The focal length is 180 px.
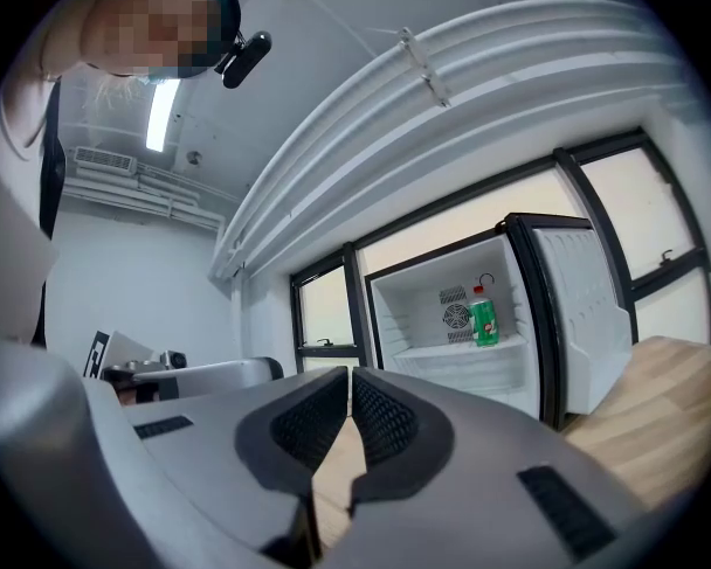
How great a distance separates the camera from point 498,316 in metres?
0.44

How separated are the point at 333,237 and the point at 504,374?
4.355ft

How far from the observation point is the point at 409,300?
657 mm

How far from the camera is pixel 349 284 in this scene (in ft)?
4.68

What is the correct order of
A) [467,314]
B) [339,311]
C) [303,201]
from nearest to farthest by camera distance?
[467,314] → [303,201] → [339,311]

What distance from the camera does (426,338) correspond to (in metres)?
0.60

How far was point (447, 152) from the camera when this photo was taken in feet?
2.53

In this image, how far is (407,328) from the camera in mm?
613

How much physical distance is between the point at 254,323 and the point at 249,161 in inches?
85.15

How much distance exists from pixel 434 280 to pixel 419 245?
0.68 m

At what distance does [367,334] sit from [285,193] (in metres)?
1.18

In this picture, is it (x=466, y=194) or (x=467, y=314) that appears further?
(x=466, y=194)

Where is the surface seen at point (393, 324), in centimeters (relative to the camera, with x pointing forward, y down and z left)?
(55.4, 12.8, -12.2)

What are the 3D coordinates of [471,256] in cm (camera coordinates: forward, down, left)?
(40.7, -7.2, -30.1)

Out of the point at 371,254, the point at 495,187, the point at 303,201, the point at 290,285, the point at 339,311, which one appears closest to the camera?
the point at 495,187

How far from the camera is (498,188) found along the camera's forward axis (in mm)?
848

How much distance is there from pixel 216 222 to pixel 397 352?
9.281ft

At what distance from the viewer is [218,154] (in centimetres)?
162.0

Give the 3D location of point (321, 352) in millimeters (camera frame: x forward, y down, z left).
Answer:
(1602, 647, 327)

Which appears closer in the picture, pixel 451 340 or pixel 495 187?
pixel 451 340

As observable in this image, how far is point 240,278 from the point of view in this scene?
2.11m

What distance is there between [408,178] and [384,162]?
8.97 inches

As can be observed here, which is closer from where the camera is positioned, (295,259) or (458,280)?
(458,280)
